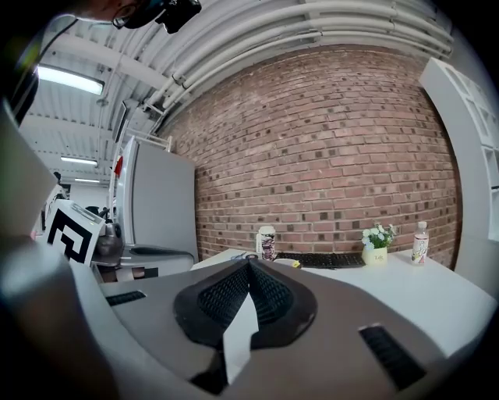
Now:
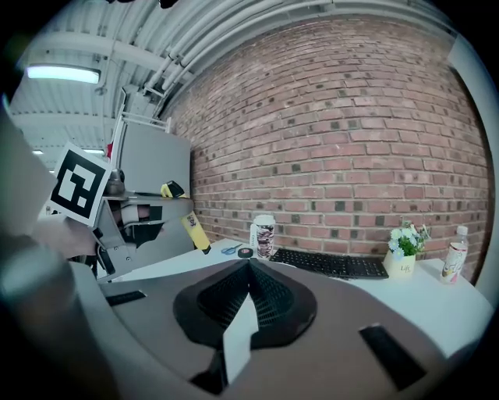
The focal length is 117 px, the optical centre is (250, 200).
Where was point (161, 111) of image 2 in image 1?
[158, 127]
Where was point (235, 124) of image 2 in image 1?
[237, 150]
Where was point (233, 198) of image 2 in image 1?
[237, 213]
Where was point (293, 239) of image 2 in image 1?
[289, 244]
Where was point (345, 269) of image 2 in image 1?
[331, 262]
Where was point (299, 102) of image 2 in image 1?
[290, 135]
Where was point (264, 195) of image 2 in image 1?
[264, 210]
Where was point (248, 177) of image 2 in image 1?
[250, 196]
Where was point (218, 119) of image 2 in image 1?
[221, 143]
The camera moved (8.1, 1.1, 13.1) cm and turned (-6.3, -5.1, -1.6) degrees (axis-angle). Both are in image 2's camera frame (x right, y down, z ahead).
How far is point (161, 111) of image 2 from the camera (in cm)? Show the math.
Match in image 1: (158, 127)
Lens distortion: too large to triangulate
Depth ≈ 142.5 cm
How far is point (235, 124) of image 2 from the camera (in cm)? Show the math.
Match in image 1: (237, 150)
Lens distortion: too large to triangulate
Depth ≈ 66.4 cm
